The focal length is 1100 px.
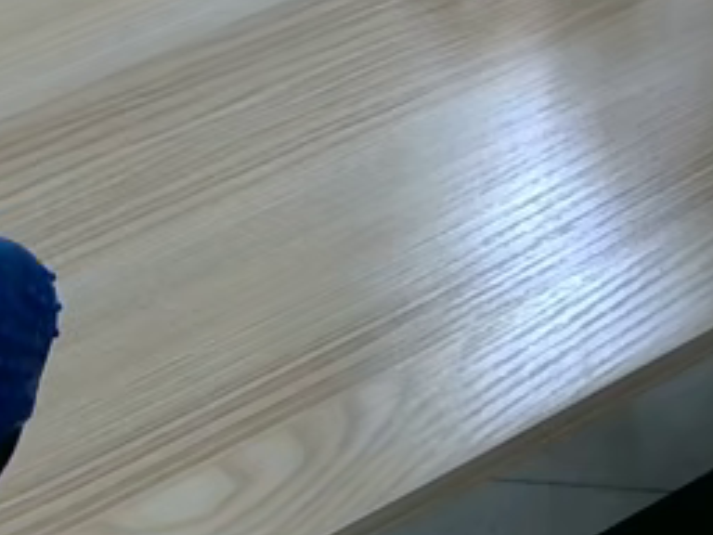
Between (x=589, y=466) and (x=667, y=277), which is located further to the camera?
(x=589, y=466)

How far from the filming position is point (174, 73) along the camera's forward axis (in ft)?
1.31

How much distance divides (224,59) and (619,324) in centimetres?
17.8

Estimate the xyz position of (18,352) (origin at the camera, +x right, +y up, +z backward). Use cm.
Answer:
(-3.1, -0.8, -10.3)

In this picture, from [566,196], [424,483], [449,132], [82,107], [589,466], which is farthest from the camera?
[589,466]

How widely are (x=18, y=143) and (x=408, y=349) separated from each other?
16.7 centimetres

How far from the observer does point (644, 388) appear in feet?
1.00

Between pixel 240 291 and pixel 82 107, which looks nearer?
pixel 240 291

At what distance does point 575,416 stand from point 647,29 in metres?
0.15

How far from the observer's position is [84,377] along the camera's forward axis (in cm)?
32.8

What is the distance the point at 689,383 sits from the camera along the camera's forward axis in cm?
110.3

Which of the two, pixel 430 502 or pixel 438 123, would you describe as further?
pixel 438 123

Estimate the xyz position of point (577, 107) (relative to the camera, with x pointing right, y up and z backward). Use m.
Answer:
(0.074, 0.054, -0.363)

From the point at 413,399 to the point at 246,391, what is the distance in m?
0.05

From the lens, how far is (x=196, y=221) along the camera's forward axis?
0.36 m

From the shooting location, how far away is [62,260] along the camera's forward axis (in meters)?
0.36

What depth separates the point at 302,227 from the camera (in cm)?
34.9

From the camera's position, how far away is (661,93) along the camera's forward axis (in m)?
0.36

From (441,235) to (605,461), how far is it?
78.5cm

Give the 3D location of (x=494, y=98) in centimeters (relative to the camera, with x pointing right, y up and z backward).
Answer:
(4.7, 5.8, -37.1)

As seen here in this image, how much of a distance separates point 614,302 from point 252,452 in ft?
0.37

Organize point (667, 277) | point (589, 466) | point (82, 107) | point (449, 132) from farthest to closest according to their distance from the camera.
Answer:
point (589, 466) → point (82, 107) → point (449, 132) → point (667, 277)

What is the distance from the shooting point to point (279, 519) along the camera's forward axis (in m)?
0.29
